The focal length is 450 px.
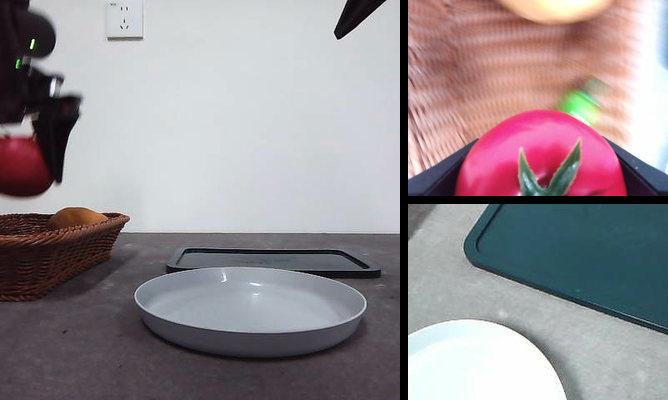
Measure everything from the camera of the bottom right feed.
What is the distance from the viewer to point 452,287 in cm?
41.4

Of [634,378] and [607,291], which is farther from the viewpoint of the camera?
[607,291]

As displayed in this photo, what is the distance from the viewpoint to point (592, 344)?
14.08 inches

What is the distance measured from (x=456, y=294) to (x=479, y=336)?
60 mm

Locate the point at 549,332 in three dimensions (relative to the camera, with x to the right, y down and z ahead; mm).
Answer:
(9, 25, 370)

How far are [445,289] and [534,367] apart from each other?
0.13 metres

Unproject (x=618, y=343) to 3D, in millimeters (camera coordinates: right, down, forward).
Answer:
(62, 32, 354)

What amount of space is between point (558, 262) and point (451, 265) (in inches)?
4.19

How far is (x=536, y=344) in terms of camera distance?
1.206 feet

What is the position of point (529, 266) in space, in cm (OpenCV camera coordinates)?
(-0.8, -3.2, 40.3)

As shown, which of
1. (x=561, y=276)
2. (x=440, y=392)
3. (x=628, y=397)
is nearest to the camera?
(x=628, y=397)

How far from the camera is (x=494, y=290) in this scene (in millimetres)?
403

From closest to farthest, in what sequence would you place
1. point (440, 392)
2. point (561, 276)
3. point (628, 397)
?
point (628, 397) → point (440, 392) → point (561, 276)

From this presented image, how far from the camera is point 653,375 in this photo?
13.25 inches

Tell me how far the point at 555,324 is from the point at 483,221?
13.7 cm

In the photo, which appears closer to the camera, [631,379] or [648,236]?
[631,379]

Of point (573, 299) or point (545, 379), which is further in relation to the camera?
point (573, 299)

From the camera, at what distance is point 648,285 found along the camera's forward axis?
0.37m

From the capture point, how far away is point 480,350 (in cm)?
36.6

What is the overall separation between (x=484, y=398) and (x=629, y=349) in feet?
0.38

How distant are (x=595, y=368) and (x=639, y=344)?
39 millimetres

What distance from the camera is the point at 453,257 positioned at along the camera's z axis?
432 millimetres

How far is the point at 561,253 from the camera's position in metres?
0.40
